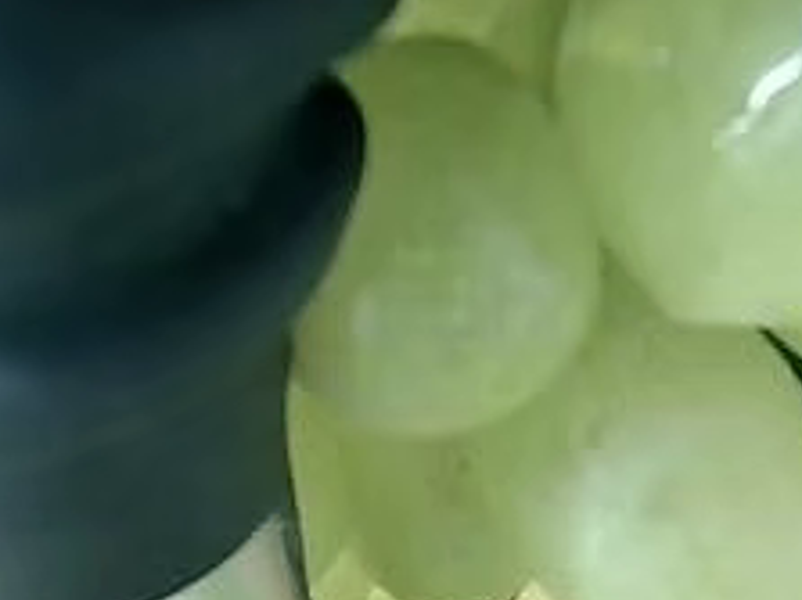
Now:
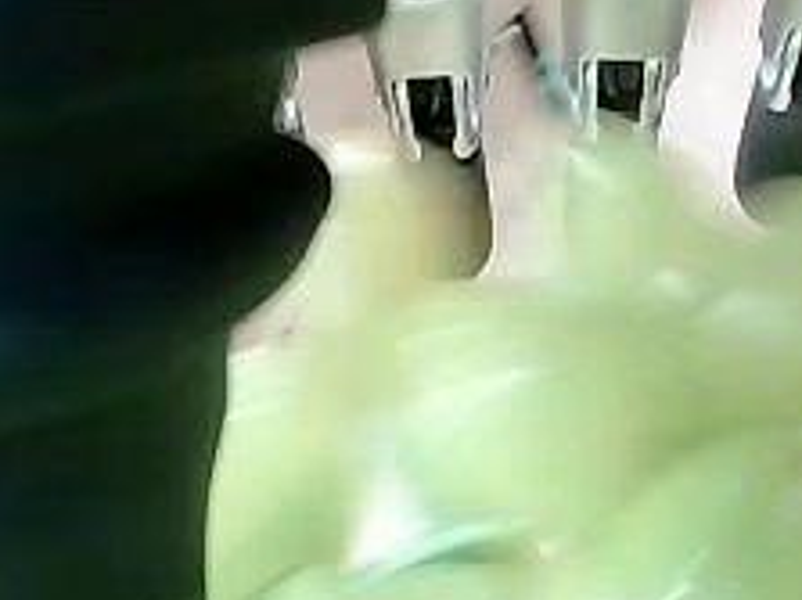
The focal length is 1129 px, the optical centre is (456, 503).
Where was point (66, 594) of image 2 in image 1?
on the gripper
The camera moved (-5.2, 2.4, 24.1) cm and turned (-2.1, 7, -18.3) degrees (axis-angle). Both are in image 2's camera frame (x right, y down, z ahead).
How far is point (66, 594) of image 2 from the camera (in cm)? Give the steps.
In image 1: it moves with the camera, so can't triangulate
Estimated depth ≈ 6.6 cm
